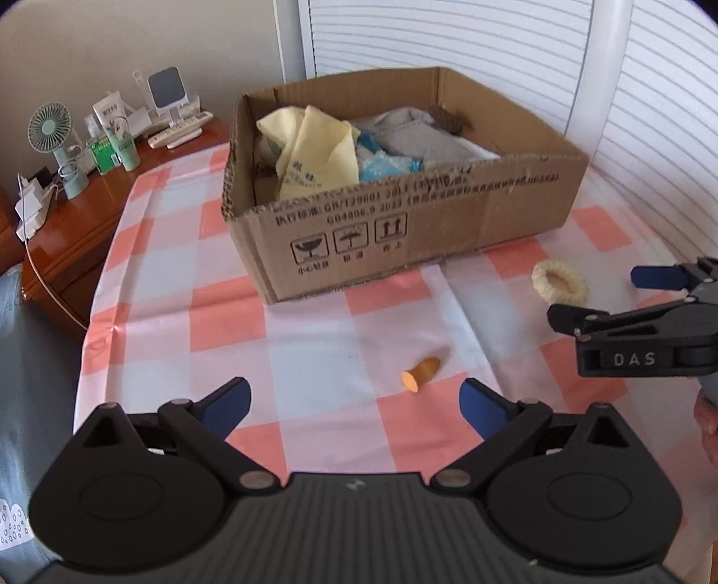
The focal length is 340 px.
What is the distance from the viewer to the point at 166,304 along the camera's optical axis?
0.225 m

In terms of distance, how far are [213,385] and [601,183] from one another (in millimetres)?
440

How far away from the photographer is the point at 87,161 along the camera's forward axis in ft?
1.603

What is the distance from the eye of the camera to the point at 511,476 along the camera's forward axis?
57 millimetres

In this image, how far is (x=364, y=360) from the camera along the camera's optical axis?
0.196 meters

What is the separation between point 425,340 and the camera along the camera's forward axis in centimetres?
20.1

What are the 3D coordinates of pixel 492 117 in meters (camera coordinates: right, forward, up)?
(0.142, 0.290, 0.193)

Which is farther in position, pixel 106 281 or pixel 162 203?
pixel 162 203

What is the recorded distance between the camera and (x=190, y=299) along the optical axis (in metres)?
0.228

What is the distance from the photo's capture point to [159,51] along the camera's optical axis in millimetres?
533

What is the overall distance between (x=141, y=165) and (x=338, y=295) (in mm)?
526

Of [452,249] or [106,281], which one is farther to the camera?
[106,281]

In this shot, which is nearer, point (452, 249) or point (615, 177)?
point (452, 249)

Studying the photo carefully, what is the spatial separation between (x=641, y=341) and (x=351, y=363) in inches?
6.17

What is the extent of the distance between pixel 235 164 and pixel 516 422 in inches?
8.41

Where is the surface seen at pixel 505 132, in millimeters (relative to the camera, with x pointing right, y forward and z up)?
(149, 280, 169)

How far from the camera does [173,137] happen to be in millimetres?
506
